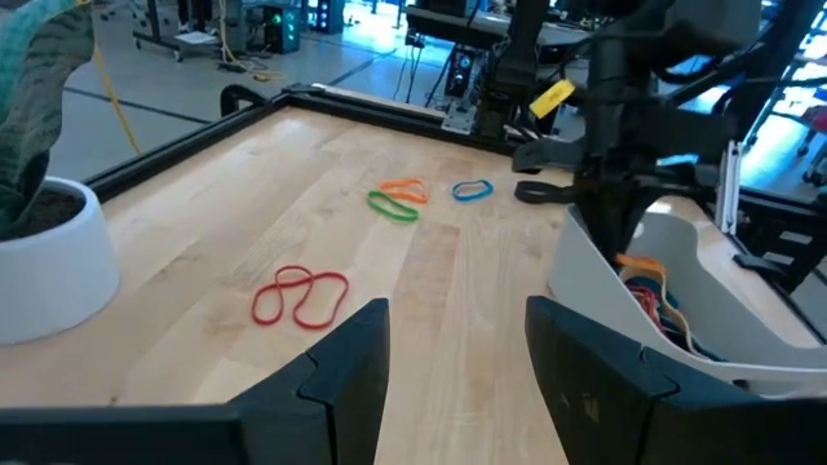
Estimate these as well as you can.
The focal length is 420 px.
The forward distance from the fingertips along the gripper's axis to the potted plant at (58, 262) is 13.9 centimetres.
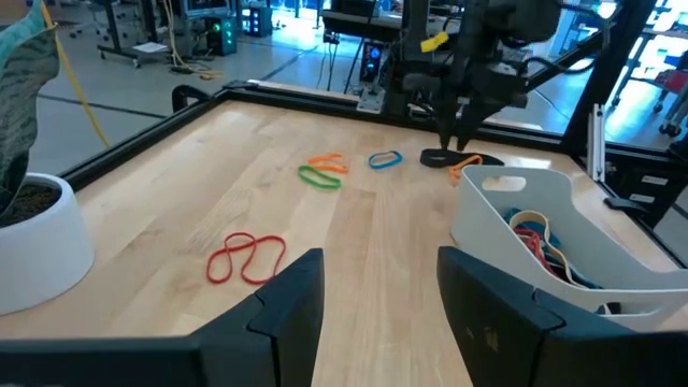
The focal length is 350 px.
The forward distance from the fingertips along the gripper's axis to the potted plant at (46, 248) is 13.5 centimetres.
